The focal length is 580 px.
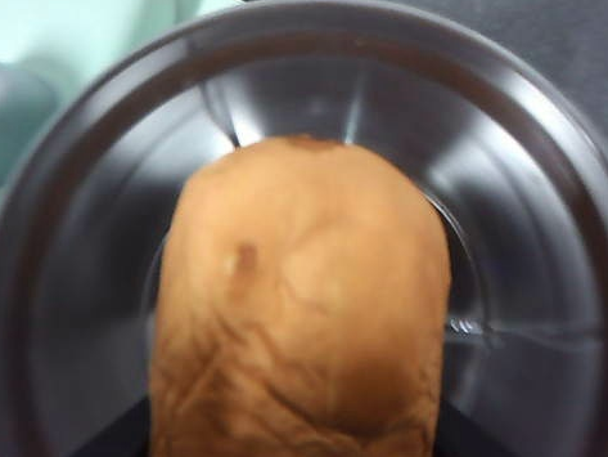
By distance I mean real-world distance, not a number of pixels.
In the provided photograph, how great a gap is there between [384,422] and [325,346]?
13 millimetres

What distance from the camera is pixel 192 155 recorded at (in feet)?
0.479

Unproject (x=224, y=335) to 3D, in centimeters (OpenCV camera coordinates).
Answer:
(-1.1, 1.4, 7.6)

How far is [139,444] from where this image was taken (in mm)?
89

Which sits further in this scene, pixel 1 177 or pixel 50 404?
pixel 1 177

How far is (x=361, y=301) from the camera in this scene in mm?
76

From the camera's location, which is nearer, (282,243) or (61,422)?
(282,243)

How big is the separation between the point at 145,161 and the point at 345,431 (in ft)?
0.303

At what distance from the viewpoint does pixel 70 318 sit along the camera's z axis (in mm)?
138

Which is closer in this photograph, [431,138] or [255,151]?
[255,151]

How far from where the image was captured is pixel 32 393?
0.425ft

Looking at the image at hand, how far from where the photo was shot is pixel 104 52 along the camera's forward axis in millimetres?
165

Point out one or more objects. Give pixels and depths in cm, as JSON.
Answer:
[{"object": "steamer", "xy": [532, 205], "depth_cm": 13.6}, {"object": "potato", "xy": [301, 373], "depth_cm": 7.3}]

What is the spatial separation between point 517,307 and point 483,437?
0.208ft

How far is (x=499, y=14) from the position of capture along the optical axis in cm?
26.8

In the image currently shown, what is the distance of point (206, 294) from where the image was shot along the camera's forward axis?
0.255 feet

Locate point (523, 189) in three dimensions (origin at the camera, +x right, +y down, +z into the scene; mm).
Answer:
(50, -9, 135)

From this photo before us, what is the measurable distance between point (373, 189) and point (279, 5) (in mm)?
70
